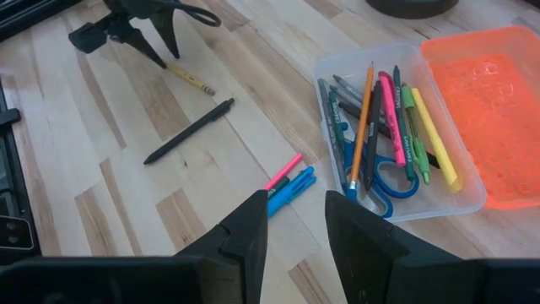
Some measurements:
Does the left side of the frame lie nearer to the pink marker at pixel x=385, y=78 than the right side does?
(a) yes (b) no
(b) no
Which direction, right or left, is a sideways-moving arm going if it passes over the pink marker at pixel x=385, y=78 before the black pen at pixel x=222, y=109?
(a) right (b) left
(b) left
